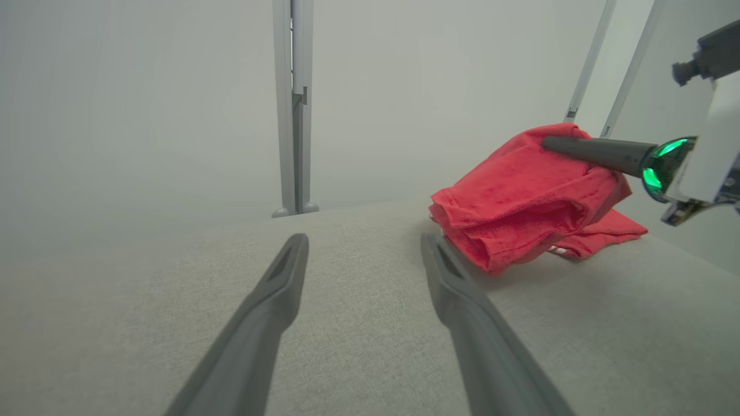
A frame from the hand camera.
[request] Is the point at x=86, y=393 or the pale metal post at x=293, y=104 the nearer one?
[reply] The point at x=86, y=393
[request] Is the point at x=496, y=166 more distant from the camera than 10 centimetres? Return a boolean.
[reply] True
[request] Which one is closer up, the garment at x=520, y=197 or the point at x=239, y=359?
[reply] The point at x=239, y=359
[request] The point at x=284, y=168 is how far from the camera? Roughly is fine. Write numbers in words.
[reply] Sixty-three centimetres
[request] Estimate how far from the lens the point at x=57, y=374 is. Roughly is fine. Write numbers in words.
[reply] Sixteen centimetres
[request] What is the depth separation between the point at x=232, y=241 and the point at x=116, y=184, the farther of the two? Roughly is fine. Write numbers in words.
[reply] Eighteen centimetres
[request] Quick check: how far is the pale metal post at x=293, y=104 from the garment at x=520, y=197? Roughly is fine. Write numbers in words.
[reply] Fifty centimetres
